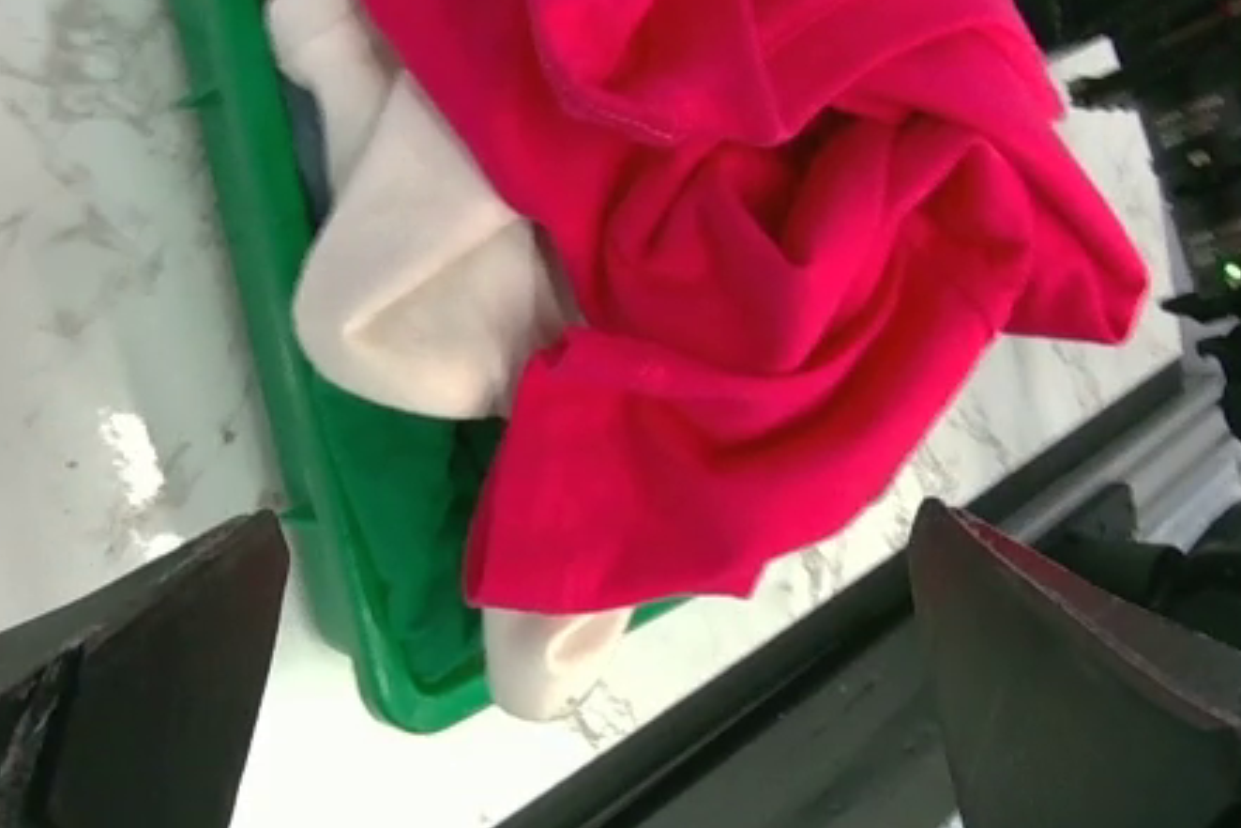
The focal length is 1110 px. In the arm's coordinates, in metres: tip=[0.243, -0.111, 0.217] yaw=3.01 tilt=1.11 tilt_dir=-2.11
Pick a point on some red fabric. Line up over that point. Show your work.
Red fabric: pixel (764, 99)
Spot straight below the gripper: (131, 504)
Offset right in the image ≈ 0.064 m
Offset up in the image ≈ 0.080 m
Image right, in the arm's axes = (cos(yaw), sin(yaw)) = (cos(3.01), sin(3.01)) = (-0.991, 0.131)
Image up, in the arm's axes = (-sin(yaw), cos(yaw)) = (-0.131, -0.991)
Move = offset right × image right + offset up × image up = 0.064 × (-0.991, 0.131) + 0.080 × (-0.131, -0.991) = (-0.074, -0.071) m
Goal = tip + move = (0.243, -0.111) + (-0.074, -0.071) = (0.169, -0.182) m
Length of the move = √((-0.074)² + (-0.071)²) = 0.103 m
Lined up to begin with (within 0.02 m)? 0.103 ≥ 0.02, so no
